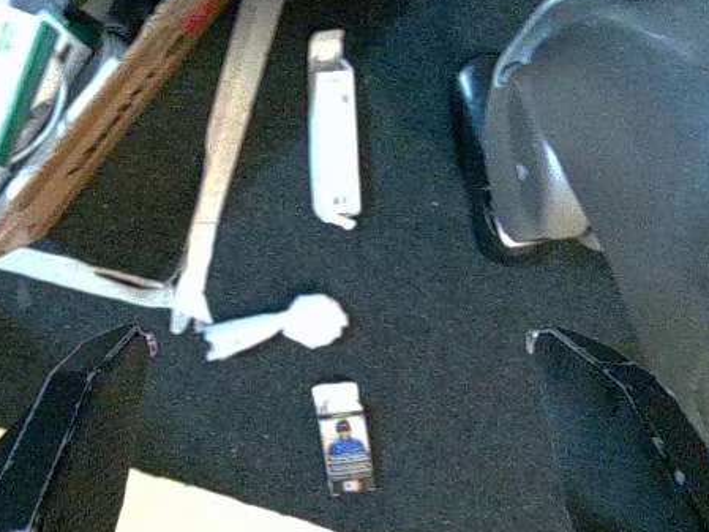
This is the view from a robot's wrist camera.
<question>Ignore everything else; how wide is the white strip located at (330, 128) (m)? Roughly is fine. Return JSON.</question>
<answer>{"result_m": 0.04}</answer>
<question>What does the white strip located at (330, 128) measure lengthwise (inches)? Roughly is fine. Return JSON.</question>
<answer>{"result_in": 7}</answer>
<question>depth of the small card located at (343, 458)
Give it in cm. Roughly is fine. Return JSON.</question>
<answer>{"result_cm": 65}</answer>
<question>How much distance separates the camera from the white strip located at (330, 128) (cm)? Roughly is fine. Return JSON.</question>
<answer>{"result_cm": 57}</answer>
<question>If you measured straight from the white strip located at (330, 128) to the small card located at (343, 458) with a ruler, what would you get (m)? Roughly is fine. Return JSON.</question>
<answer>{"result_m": 0.33}</answer>
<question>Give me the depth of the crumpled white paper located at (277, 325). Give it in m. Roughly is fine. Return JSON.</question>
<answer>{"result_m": 0.62}</answer>
